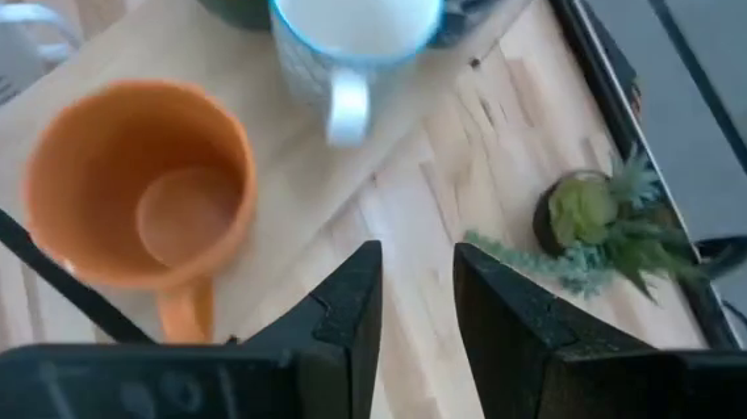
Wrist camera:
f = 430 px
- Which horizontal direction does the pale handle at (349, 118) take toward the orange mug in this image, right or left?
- left
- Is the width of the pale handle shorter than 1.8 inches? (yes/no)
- yes
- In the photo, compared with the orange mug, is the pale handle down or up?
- up
